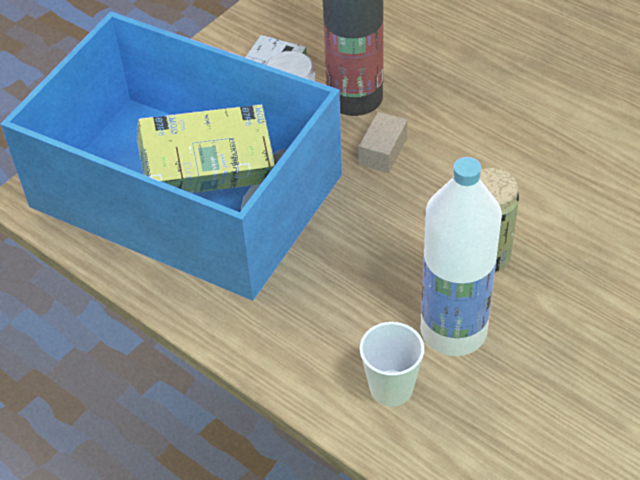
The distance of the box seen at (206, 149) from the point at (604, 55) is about 2.3 feet.
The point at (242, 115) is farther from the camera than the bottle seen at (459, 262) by 0.8 feet.
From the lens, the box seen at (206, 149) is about 5.3 feet away.
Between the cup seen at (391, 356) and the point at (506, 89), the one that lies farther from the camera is the point at (506, 89).
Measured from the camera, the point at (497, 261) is 5.3 feet away.
